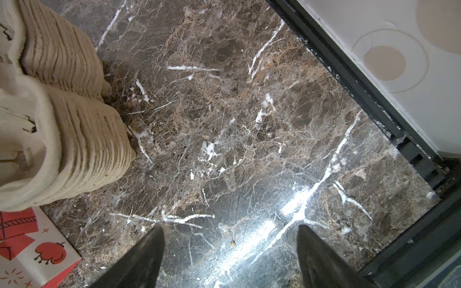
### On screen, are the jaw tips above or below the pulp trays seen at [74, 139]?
The jaw tips appear below the pulp trays seen at [74, 139] in the image.

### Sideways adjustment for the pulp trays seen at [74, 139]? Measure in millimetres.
Should be 145 millimetres left.

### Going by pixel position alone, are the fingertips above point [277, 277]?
Yes.

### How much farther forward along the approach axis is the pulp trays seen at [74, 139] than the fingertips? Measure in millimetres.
71 millimetres from the fingertips.

